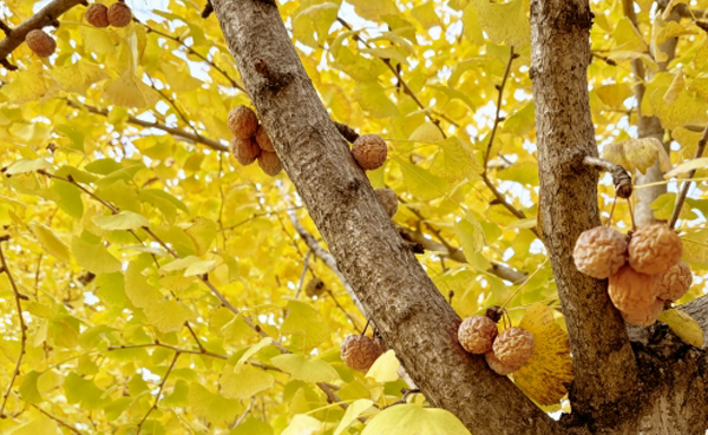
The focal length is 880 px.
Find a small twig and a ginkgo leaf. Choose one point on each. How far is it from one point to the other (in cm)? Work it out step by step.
Small twig: pixel (616, 175), depth: about 39.6 cm
Ginkgo leaf: pixel (545, 357), depth: about 49.1 cm
Offset in the image plane: about 9.8 cm
Depth offset = 49.1 - 39.6 = 9.5 cm
Straight-line distance = sqrt(offset in the image plane^2 + depth offset^2) = sqrt(9.8^2 + 9.5^2) = 13.6 cm
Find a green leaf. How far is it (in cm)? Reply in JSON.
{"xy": [305, 368], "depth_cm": 54.7}
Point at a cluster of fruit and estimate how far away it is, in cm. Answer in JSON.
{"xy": [636, 268], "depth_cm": 40.8}
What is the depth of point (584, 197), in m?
0.447
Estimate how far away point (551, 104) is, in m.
0.454
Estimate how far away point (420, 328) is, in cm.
46.1
